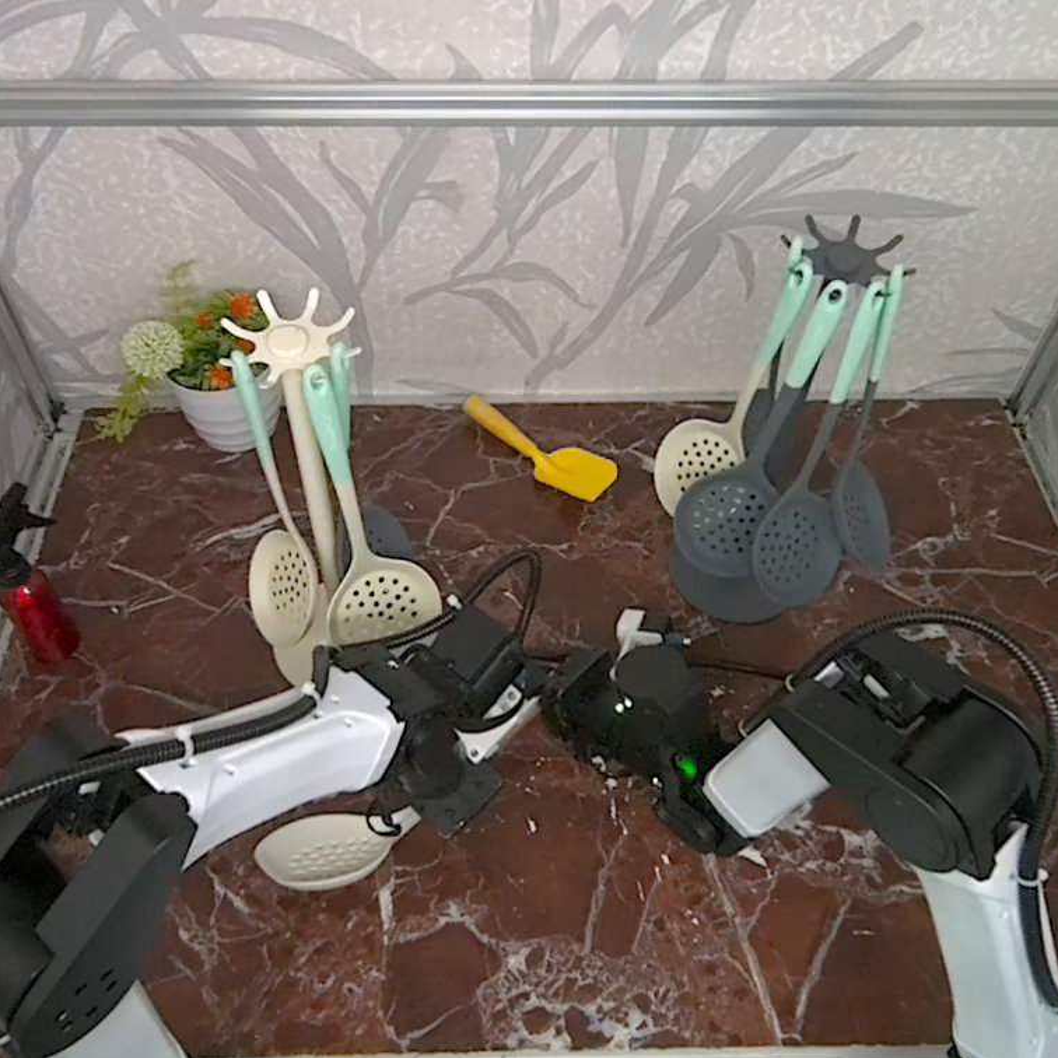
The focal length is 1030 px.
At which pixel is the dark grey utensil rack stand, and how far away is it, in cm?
(851, 259), 77.2 cm
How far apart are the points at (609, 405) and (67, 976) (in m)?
0.914
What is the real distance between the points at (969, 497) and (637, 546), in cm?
38.1
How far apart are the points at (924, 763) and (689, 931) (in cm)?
36.6
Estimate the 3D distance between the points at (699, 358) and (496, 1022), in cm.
75.5
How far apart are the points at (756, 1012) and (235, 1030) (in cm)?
40.7
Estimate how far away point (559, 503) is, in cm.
113.2
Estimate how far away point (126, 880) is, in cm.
45.0
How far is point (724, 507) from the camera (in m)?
0.951
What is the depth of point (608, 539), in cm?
110.7
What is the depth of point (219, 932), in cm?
84.9
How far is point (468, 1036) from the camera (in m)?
0.799
